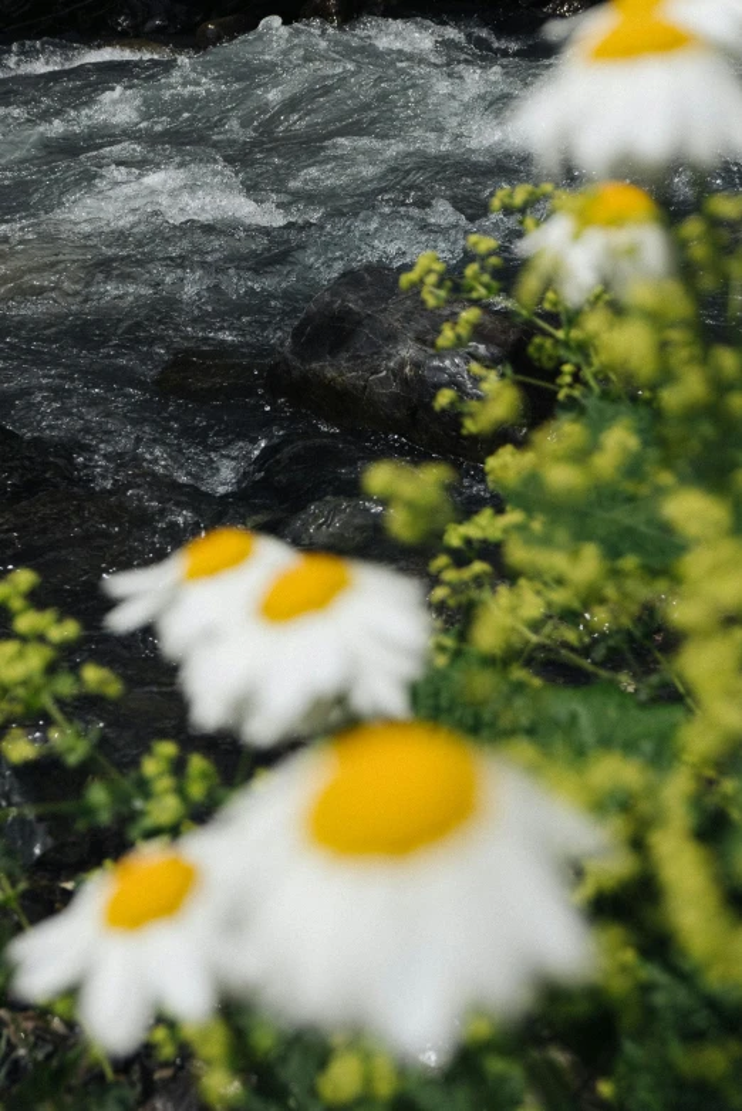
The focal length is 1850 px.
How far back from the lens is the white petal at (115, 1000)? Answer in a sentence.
It's 213mm away.
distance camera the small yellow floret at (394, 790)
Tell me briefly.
Estimated at 179mm.
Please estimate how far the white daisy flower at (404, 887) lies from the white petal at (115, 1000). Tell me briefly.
Looks like 53mm.
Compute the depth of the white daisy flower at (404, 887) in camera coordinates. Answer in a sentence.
The camera is 177mm from the white daisy flower at (404, 887).
